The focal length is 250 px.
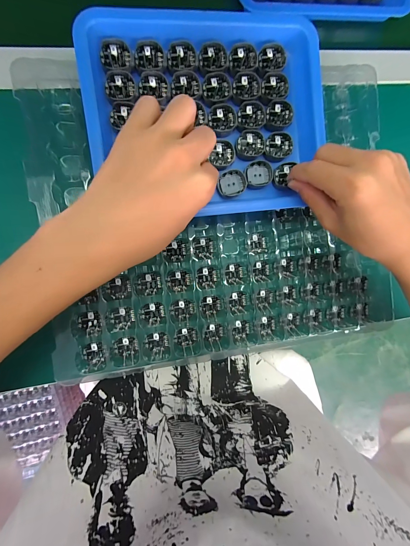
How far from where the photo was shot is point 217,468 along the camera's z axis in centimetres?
25.2

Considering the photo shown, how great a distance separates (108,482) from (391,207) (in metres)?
0.33

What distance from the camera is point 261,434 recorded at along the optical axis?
28.0 cm

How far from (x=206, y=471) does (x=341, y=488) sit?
122 millimetres

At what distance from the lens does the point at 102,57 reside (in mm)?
219

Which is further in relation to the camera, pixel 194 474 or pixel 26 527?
pixel 194 474

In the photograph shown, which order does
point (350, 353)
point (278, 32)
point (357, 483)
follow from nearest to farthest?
point (357, 483)
point (278, 32)
point (350, 353)

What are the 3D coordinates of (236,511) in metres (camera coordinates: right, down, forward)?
(0.026, 0.196, 0.204)

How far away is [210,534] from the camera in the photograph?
184mm

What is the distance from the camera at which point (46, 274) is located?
0.15m

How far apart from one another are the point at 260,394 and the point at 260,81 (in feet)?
1.24

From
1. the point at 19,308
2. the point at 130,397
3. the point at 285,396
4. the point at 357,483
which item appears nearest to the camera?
the point at 19,308

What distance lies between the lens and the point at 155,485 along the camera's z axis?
0.766 feet

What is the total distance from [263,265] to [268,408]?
185 mm

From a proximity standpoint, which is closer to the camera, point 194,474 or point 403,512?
point 403,512

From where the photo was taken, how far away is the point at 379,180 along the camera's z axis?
0.18m

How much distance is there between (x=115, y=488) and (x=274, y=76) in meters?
0.41

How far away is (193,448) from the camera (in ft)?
0.89

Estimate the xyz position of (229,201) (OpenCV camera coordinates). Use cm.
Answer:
(2.5, -7.3, 25.5)

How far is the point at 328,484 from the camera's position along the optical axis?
21.9cm

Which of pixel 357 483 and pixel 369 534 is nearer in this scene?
pixel 369 534

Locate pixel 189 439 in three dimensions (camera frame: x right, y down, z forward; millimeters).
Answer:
(-18, 188, 280)

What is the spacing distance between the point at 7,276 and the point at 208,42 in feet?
0.86
